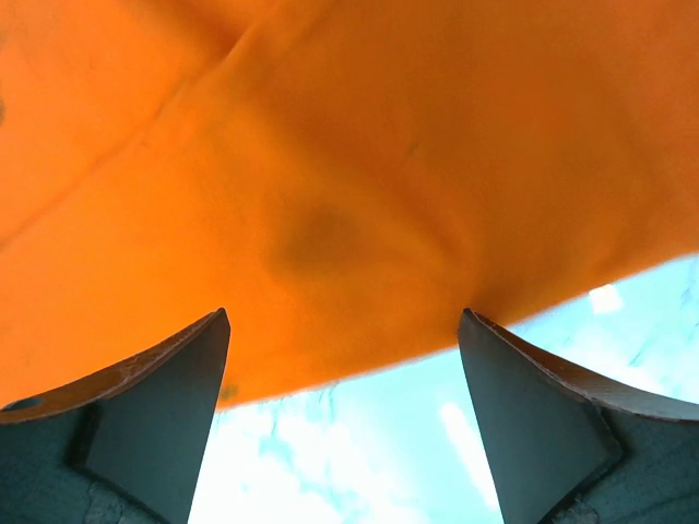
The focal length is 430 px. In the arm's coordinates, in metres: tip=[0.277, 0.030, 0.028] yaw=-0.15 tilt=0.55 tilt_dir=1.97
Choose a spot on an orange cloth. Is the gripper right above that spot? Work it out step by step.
Orange cloth: pixel (341, 171)
Going straight down, the gripper lands at: (357, 297)
Gap right in the image ≈ -0.005 m
Gap up in the image ≈ 0.049 m
Image right, in the arm's axes = (cos(yaw), sin(yaw)) = (cos(-0.15), sin(-0.15)) = (0.989, -0.149)
Image up, in the arm's axes = (-sin(yaw), cos(yaw)) = (0.149, 0.989)
Move = gap right × image right + gap up × image up = -0.005 × (0.989, -0.149) + 0.049 × (0.149, 0.989) = (0.002, 0.049) m
Goal = tip + move = (0.277, 0.030) + (0.002, 0.049) = (0.279, 0.079) m
Length of the move = √(0.002² + 0.049²) = 0.049 m
Lined up (within 0.02 m)? 0.049 ≥ 0.02, so no
